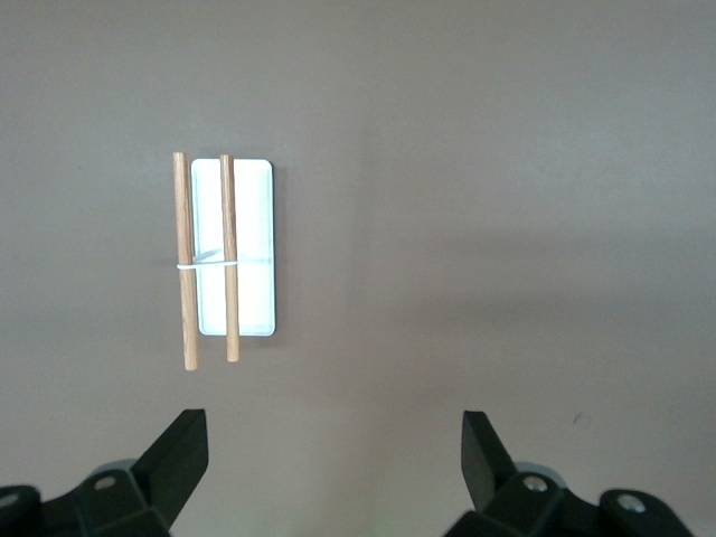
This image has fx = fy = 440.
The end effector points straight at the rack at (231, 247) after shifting 0.139 m to the left and 0.062 m up.
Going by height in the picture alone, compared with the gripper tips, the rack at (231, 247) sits higher.
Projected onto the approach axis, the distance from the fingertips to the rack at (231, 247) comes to 0.336 m.
